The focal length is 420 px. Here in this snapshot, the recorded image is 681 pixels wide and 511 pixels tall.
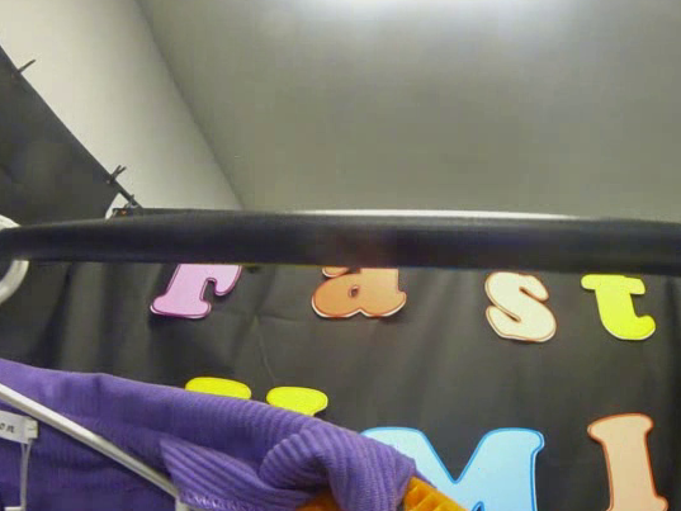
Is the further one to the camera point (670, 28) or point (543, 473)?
point (670, 28)

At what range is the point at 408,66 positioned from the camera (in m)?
1.92

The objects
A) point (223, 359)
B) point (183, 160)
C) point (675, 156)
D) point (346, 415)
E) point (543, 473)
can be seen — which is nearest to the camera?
point (543, 473)

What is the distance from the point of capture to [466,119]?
2165 mm

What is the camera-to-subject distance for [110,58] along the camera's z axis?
1746 millimetres

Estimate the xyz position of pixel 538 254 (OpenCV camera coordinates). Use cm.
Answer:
(5.3, -0.1, 10.1)

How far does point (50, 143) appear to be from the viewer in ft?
3.42

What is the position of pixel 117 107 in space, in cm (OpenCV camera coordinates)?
(-128.1, -96.9, 192.2)

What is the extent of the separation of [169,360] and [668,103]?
2.62 m

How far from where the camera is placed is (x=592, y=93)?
1.71 m

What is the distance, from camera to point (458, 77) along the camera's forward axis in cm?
191.3

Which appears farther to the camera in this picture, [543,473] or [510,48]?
[510,48]

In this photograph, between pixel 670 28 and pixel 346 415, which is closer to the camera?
pixel 346 415

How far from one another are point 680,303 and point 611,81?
153.2 centimetres

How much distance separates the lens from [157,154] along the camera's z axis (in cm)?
233.6

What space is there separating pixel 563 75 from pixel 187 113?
2286mm

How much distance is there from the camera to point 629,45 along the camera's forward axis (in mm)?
1355

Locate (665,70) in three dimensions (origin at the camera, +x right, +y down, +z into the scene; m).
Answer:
(1.616, -1.148, 1.381)

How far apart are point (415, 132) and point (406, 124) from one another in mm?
83

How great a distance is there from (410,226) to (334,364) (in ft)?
2.54

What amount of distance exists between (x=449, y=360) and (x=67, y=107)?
85.42 inches

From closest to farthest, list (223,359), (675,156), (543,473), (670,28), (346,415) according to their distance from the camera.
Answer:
(543,473) < (346,415) < (223,359) < (670,28) < (675,156)

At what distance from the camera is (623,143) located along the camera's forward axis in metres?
1.94
